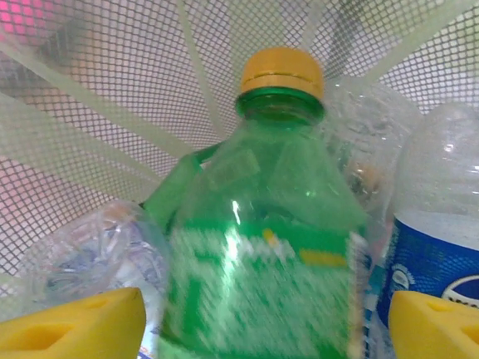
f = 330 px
If the gripper must move toward the blue-labelled bottle at (465,269), should it shift right or left in the camera image?

right

In a mirror-image copy of this picture, where would the blue-labelled bottle at (465,269) be relative to the blurred green bottle at (266,253): left or right?

left

